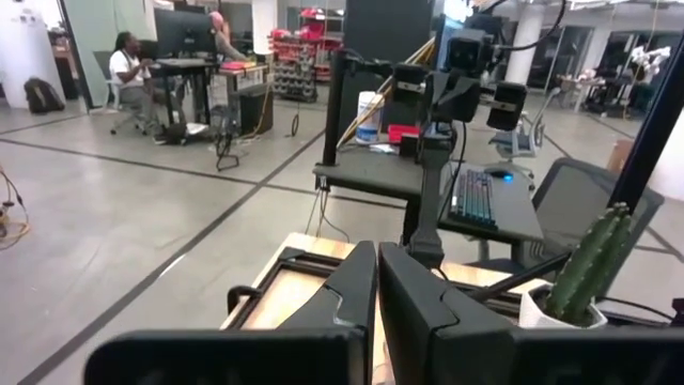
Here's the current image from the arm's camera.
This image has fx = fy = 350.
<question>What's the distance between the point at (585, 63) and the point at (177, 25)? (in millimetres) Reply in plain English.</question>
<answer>The direct distance between the point at (585, 63) and the point at (177, 25) works out to 5022 millimetres.</answer>
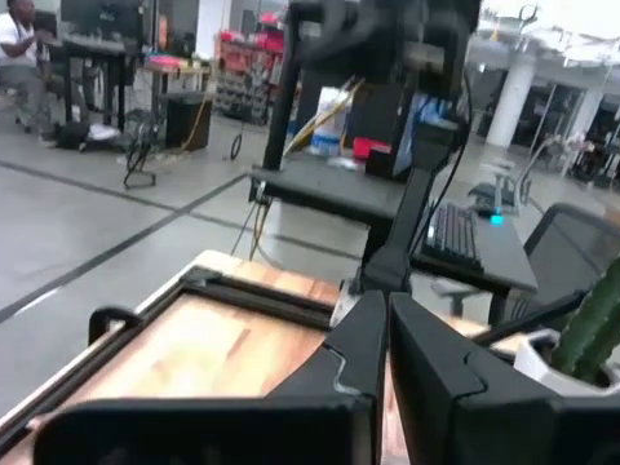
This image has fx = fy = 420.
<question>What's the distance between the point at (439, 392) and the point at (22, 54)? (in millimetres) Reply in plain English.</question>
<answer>The direct distance between the point at (439, 392) and the point at (22, 54) works out to 4607 millimetres.</answer>
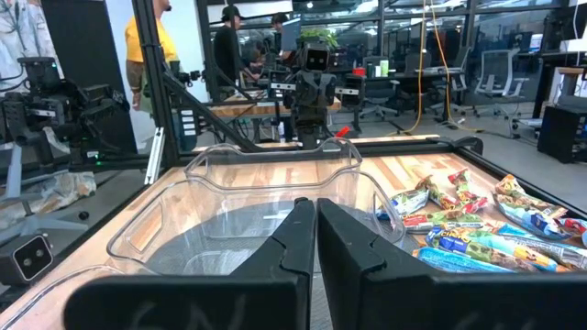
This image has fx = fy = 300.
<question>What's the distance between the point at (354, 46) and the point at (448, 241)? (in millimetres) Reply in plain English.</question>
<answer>The direct distance between the point at (354, 46) and the point at (448, 241) works out to 4939 millimetres.</answer>
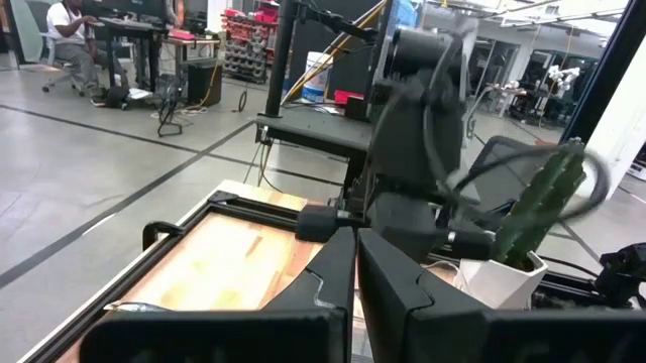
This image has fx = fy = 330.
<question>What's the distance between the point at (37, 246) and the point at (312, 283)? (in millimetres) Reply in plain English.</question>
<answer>The direct distance between the point at (37, 246) and the point at (312, 283) works out to 2268 millimetres.</answer>
